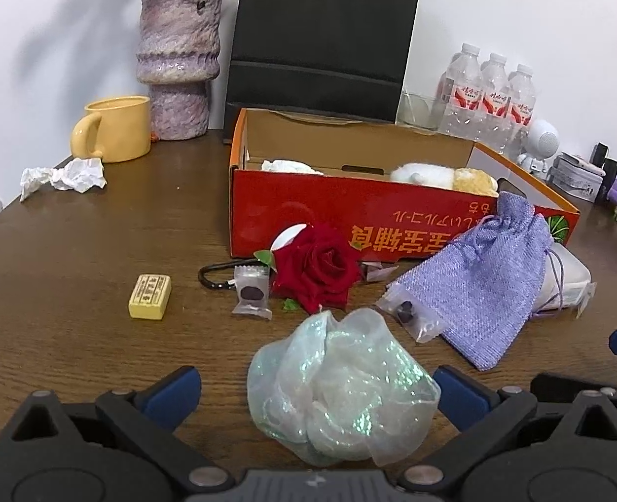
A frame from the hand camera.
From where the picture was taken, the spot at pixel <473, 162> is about forty-eight centimetres away.
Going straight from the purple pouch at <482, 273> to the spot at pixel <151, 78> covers fifty centimetres.
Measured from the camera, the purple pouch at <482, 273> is twenty-five centimetres away.
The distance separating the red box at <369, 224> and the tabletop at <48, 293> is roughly twenty-four centimetres.
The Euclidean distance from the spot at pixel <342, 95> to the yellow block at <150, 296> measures forty-two centimetres.
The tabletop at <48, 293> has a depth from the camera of twenty-two centimetres.
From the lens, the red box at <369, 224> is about twenty-seven centimetres away.
